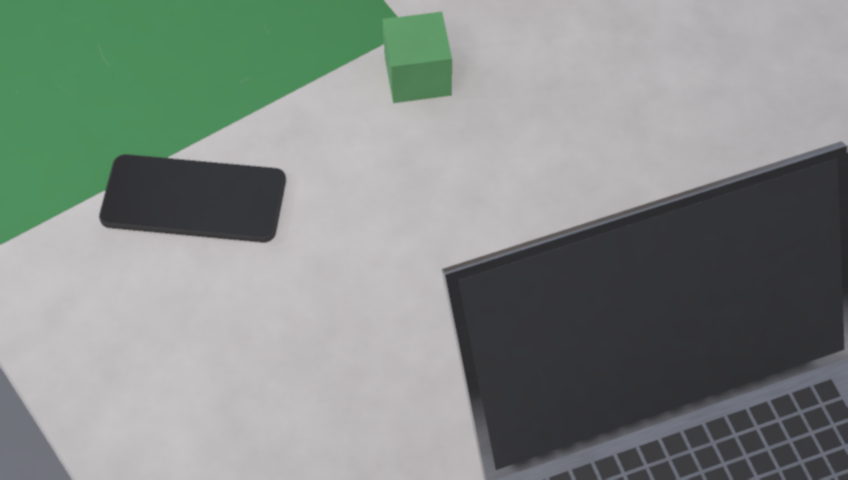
What's the depth of the phone at (193,198) in this frame? Use a full sentence. Looking through the camera, the phone at (193,198) is about 1.31 m away.
Checking: how far is the cube at (417,57) from the phone at (193,198)? Use a full sentence. The distance separating the cube at (417,57) and the phone at (193,198) is roughly 0.23 m.
What depth does the camera see the cube at (417,57) at? Use a full sentence. From the viewpoint of this photo, the cube at (417,57) is 1.33 m away.
What's the camera's distance to the spot at pixel (356,473)? Use a full sentence. The depth of the spot at pixel (356,473) is 1.18 m.
Note to self: check how much farther the spot at pixel (608,33) is from the camera than the spot at pixel (794,436). Use a full sentence. In this image, the spot at pixel (608,33) is behind the spot at pixel (794,436) by roughly 0.23 m.
How far is the spot at pixel (523,51) from me, looking through this camera? Use a full sentence. The spot at pixel (523,51) lies at roughly 1.40 m from the camera.
Report the point-to-point distance between the spot at pixel (106,319) and the spot at pixel (608,33). Use a full sentence. distance from the spot at pixel (106,319) to the spot at pixel (608,33) is roughly 0.53 m
Estimate depth: the spot at pixel (106,319). Use a full sentence. Along the camera's viewing axis, the spot at pixel (106,319) is 1.25 m out.
